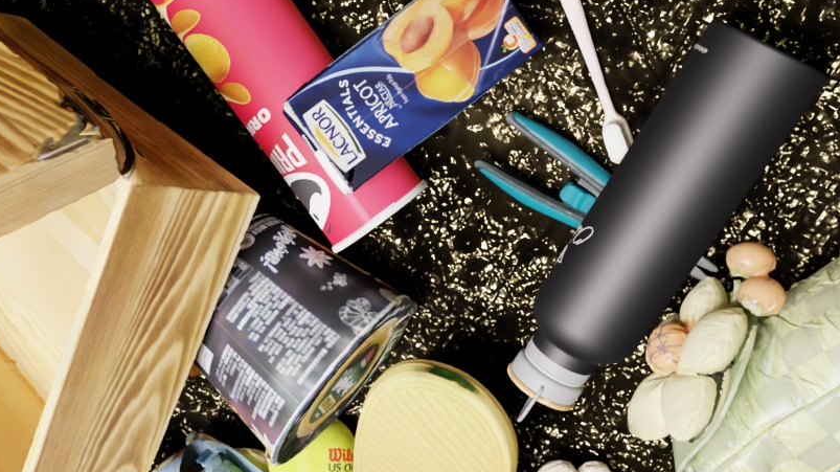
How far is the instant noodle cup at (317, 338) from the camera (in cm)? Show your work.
Edge pixels: (380, 281), (271, 462)
Real size parallel to the image plane ≈ 13.4 cm
Size in the image = sqrt((380 - 271)^2 + (462 - 281)^2) = 211 px
Focal length ≈ 960 px
Depth = focal length * real size / size in the image = 960 * 13.4 / 211 = 61.0 cm
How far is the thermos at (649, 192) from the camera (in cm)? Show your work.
Edge pixels: (780, 52), (527, 407)
Real size parallel to the image plane ≈ 23.1 cm
Size in the image = sqrt((780 - 527)^2 + (407 - 52)^2) = 436 px
Depth = focal length * real size / size in the image = 960 * 23.1 / 436 = 50.9 cm
